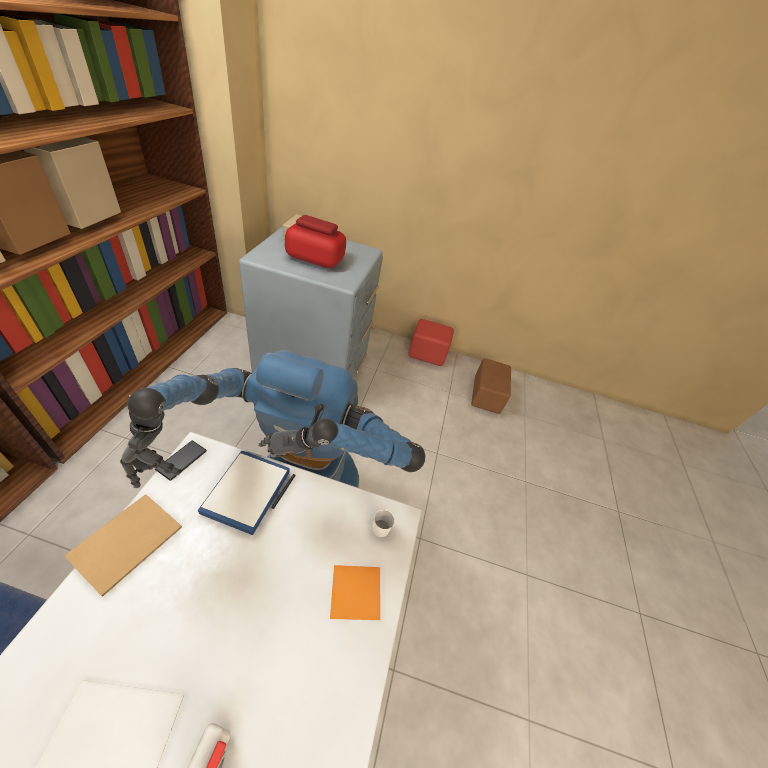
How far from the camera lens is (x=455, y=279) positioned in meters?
2.93

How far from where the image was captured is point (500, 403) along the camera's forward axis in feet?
9.29

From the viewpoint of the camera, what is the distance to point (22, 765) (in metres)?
0.81

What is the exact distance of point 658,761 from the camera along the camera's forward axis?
1598mm

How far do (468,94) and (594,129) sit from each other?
2.451 ft

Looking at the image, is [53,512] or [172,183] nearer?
[53,512]

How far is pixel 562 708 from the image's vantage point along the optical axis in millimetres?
1674

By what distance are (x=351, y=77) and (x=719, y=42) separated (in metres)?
1.89

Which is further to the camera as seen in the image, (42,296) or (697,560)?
(697,560)

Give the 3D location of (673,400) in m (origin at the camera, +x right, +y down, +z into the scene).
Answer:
(2.426, 0.138, 3.129)

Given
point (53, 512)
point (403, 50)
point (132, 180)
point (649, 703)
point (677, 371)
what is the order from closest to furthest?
point (649, 703)
point (53, 512)
point (403, 50)
point (132, 180)
point (677, 371)

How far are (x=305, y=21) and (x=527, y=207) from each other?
5.601 ft

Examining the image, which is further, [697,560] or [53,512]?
[697,560]

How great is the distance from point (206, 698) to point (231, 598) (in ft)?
0.74

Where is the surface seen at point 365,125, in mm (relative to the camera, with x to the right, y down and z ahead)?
(-119, -1668, 2409)

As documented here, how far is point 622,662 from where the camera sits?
184.2 cm

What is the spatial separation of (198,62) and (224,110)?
0.772 feet

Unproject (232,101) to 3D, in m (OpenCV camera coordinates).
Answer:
(-0.891, -1.662, 2.196)

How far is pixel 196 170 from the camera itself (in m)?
2.46

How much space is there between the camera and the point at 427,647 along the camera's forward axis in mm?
1754

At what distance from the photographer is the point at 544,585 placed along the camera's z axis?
204.5 cm

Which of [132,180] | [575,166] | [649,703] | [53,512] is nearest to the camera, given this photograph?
[649,703]

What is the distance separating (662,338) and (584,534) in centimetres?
161.6
